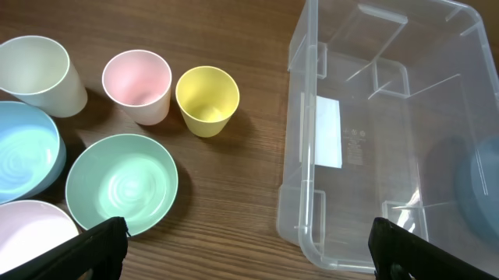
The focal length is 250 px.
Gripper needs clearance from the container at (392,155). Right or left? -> Left
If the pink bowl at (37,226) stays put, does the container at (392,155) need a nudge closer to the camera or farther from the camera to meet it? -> Closer
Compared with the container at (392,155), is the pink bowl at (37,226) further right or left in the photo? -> Left
